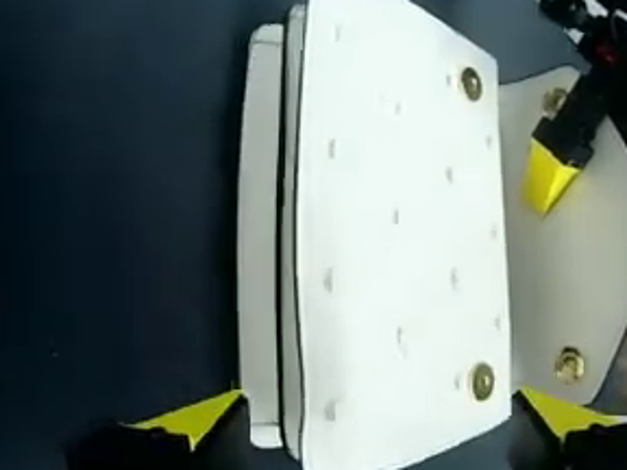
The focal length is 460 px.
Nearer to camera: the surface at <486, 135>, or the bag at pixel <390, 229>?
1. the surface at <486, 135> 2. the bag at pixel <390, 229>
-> 2
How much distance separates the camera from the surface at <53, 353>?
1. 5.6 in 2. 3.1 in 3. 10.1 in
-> 1
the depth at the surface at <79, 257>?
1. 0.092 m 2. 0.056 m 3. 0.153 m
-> 3
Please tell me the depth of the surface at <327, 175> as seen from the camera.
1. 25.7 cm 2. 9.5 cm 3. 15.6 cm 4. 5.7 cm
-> 3
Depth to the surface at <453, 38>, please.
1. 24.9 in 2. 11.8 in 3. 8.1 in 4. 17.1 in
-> 3
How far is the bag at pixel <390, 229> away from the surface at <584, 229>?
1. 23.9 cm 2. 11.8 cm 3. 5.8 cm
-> 2
